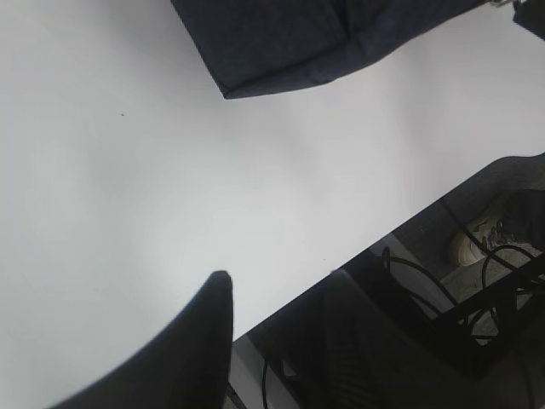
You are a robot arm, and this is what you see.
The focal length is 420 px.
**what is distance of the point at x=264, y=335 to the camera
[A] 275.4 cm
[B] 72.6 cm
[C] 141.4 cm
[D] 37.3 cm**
[B] 72.6 cm

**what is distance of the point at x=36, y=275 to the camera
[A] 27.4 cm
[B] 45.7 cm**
[A] 27.4 cm

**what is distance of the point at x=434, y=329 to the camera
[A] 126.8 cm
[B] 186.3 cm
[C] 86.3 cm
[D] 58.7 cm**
[D] 58.7 cm

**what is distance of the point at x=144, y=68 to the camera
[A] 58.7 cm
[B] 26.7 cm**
[B] 26.7 cm

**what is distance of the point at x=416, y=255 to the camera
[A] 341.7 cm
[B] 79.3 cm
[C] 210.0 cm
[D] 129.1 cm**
[D] 129.1 cm

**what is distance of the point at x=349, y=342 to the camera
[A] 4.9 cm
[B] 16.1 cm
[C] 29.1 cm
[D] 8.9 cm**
[D] 8.9 cm

